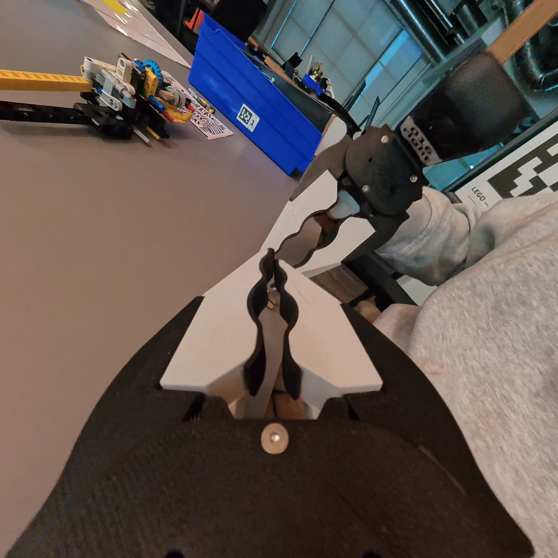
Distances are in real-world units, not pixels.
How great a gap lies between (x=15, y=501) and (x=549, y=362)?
0.955 feet

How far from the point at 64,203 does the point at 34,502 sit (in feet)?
0.52

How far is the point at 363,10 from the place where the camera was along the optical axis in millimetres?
4939

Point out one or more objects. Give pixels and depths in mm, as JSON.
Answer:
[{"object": "yellow-and-black beamed Lego model", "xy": [121, 90], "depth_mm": 210}, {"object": "blue plastic bin", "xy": [256, 99], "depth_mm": 446}]

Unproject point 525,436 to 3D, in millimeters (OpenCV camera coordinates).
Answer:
(155, 99, 148)

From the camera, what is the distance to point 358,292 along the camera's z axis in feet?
1.36

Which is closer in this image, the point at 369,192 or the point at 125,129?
the point at 369,192

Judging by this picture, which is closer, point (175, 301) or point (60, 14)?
point (175, 301)

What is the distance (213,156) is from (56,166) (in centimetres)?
20.5

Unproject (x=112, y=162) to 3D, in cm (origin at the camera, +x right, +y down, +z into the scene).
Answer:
(-14.5, -10.2, 20.4)

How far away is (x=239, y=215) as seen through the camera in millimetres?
287

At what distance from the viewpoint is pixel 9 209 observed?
0.13 meters

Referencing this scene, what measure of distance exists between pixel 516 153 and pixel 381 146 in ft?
2.19

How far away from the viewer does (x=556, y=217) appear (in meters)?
0.23

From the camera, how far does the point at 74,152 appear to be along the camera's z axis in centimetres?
18.3

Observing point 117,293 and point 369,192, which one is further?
point 369,192

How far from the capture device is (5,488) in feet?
0.26

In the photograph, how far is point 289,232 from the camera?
0.20 meters
